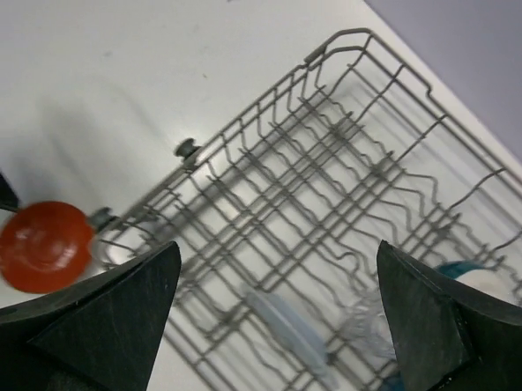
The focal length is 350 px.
the dish rack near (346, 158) left or right of hand: right
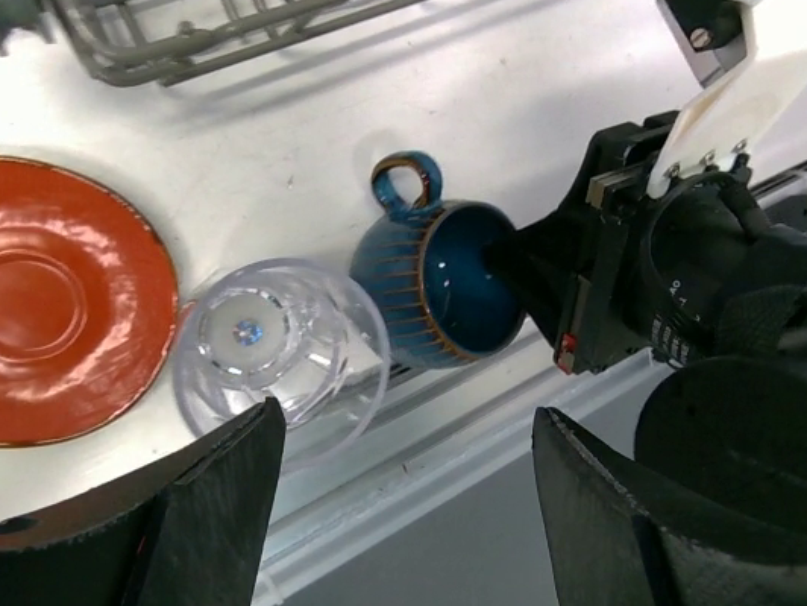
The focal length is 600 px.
the rack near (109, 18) left or right of hand: left
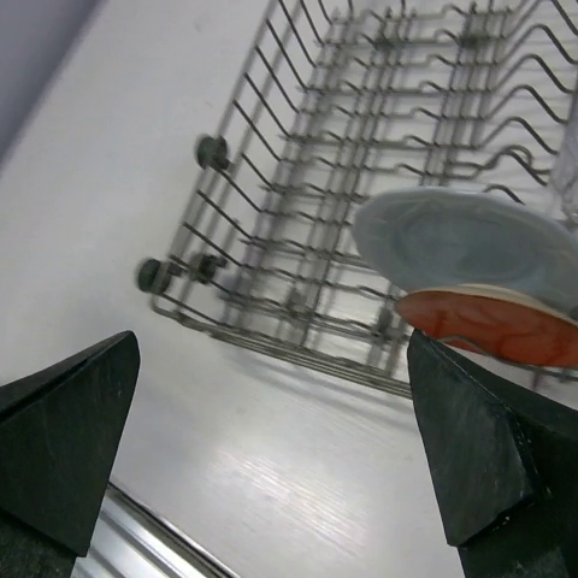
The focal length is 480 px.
the dish rack near (357, 102) left or right of hand: right
